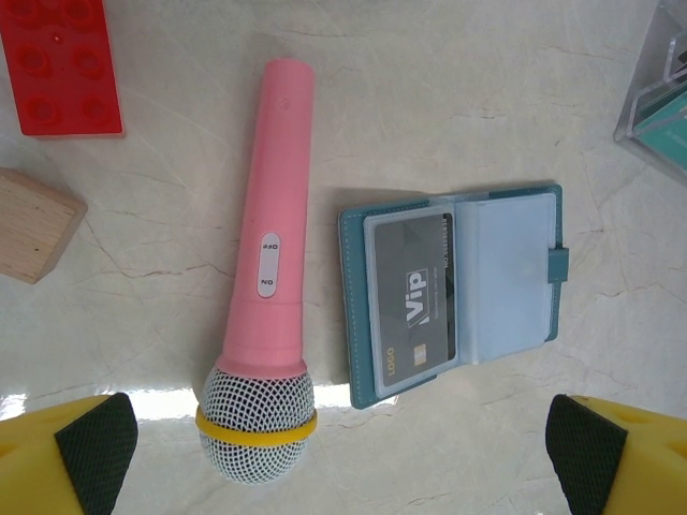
In relation to the pink plastic toy microphone at pixel (274, 311), is the red studded brick at pixel (59, 64) right or left in the image?

Left

Does steering the gripper right carry it away from the pale wooden block at pixel (32, 223)?

Yes

Down or up in the picture: which way must the red studded brick at pixel (59, 64) go to end up at the pink plastic toy microphone at pixel (274, 311)?

Down

Judging by the image, which way, down or up, should the pale wooden block at pixel (32, 223) go to reach the red studded brick at pixel (59, 64)?

Up

